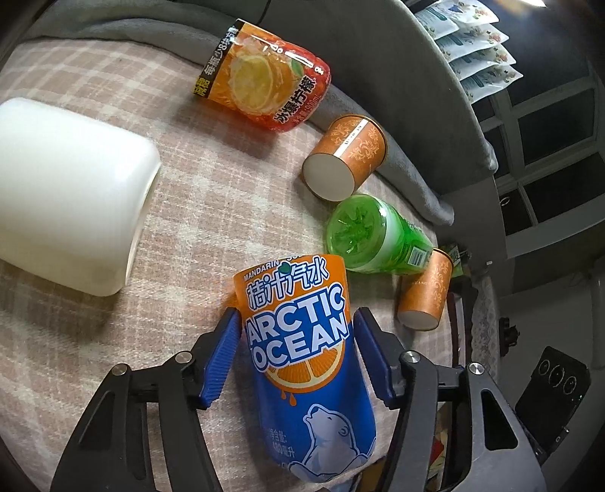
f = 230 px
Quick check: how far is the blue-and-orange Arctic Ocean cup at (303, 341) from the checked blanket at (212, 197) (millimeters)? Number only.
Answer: 113
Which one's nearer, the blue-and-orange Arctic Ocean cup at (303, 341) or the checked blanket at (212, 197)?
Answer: blue-and-orange Arctic Ocean cup
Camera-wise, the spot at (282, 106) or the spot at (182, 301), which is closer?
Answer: spot at (182, 301)
